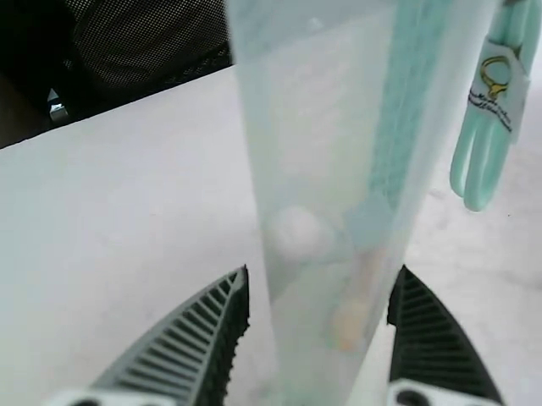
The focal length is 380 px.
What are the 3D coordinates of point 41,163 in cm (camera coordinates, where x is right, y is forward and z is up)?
(-22.9, 38.2, 3.8)

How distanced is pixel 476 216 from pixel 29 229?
357mm

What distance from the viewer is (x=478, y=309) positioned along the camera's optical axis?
0.23 m

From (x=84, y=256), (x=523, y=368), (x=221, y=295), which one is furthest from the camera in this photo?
(x=84, y=256)

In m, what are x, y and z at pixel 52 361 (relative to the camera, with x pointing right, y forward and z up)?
(-0.139, 0.243, -0.102)

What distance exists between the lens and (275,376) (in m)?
0.23

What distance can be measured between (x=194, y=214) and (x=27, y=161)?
0.21m

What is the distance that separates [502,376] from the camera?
0.21 meters

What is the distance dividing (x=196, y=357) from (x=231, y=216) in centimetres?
20.2

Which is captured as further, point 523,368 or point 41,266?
point 41,266

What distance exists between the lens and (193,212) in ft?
0.98

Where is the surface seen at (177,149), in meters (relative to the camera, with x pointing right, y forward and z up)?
(-0.087, 0.351, 0.048)

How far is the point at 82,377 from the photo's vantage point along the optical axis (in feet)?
0.76

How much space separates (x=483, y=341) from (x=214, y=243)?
0.592 ft

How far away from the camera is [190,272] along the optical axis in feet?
0.87

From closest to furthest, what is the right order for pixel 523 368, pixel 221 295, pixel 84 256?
pixel 221 295, pixel 523 368, pixel 84 256

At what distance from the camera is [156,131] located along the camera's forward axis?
0.37 meters

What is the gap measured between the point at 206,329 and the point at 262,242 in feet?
0.59

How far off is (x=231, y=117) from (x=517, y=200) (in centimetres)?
24.7

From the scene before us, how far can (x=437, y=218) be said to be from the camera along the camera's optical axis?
0.929ft

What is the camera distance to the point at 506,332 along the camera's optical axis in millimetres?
224

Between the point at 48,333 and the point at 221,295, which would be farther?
the point at 48,333
